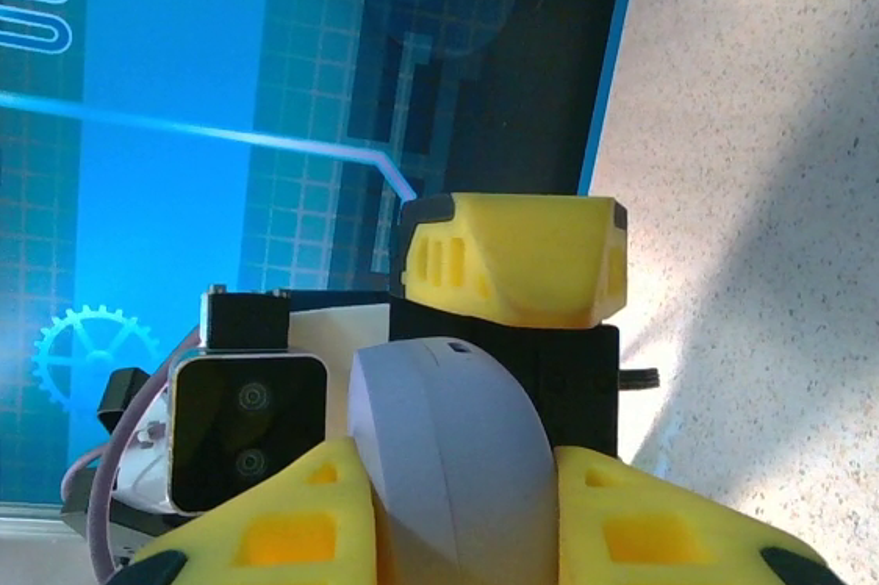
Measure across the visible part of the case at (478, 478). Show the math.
Real span: about 2.4 cm
Edge pixels: (374, 498), (554, 464)
Span in the image = sqrt((554 - 374)^2 + (498 - 464)^2) = 183 px
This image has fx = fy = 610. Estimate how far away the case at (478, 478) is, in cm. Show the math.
Distance = focal length * real span / span in the image = 610 * 2.4 / 183 = 8.0 cm
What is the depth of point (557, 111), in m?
0.78
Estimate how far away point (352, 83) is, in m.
0.73
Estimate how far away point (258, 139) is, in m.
0.73
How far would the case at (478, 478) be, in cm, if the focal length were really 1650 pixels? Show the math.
Distance = focal length * real span / span in the image = 1650 * 2.4 / 183 = 21.6 cm
